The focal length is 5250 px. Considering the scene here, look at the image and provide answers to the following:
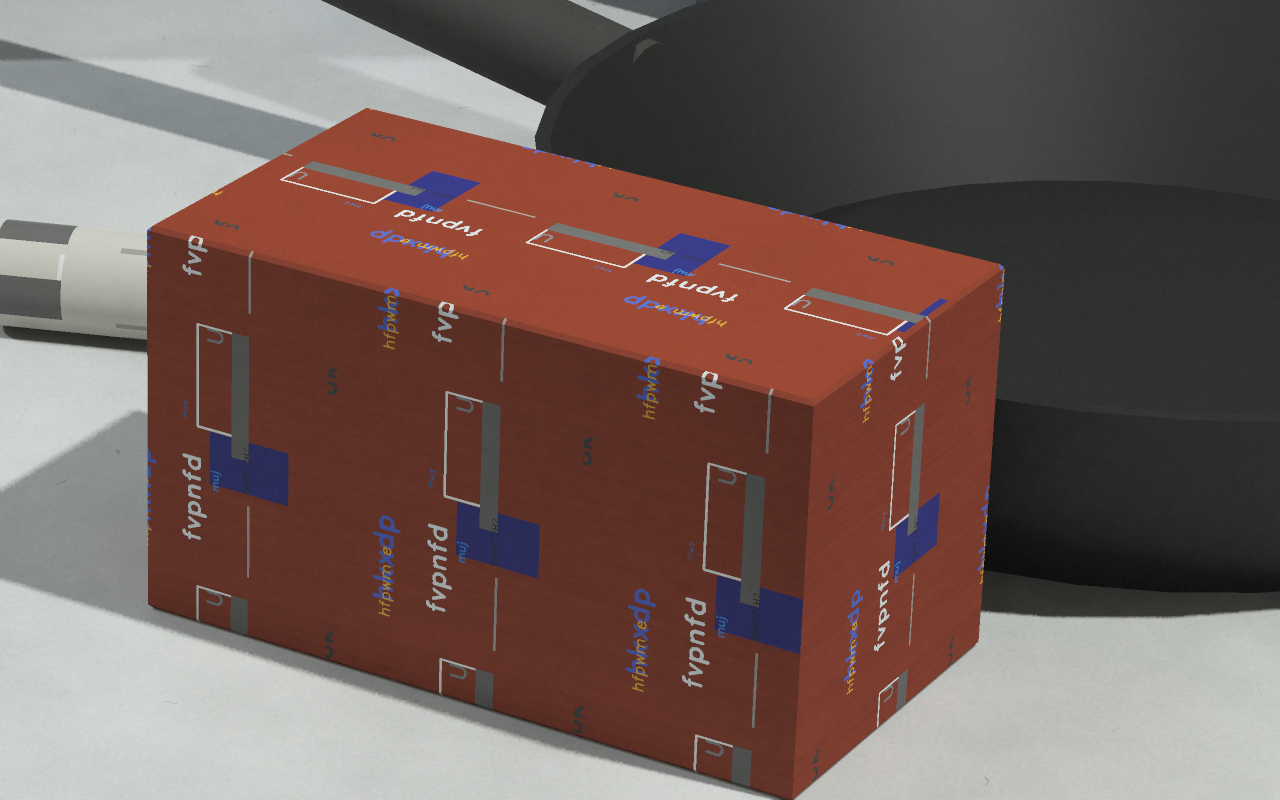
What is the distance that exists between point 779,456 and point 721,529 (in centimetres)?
1.9

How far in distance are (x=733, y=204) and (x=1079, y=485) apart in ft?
0.260

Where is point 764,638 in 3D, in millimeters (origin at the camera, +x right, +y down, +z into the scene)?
(20, 39, 861)

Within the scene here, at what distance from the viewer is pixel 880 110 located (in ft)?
3.636

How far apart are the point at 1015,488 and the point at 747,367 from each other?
9.6cm

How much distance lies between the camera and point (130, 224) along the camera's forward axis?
1.087 m

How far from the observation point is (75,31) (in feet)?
3.903

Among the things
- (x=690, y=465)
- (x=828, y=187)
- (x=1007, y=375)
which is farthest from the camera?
(x=828, y=187)

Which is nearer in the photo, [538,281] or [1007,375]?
[538,281]

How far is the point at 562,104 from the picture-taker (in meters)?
1.034

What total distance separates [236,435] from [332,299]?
3.6 centimetres

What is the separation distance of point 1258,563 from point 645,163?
7.03 inches

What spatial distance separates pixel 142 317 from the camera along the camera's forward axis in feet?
3.355

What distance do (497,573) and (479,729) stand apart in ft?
0.090

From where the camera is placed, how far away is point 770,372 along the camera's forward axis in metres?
0.850

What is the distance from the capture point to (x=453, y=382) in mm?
875

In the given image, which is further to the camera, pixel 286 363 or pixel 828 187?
pixel 828 187

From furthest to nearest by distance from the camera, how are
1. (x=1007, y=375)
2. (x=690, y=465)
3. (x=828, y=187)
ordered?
(x=828, y=187) → (x=1007, y=375) → (x=690, y=465)

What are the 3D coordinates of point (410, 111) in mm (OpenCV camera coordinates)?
(-50, -63, 1152)

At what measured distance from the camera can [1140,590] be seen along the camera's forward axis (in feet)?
3.109

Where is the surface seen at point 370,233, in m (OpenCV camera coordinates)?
(-0.046, -0.028, 0.897)

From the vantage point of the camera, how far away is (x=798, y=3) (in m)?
1.102
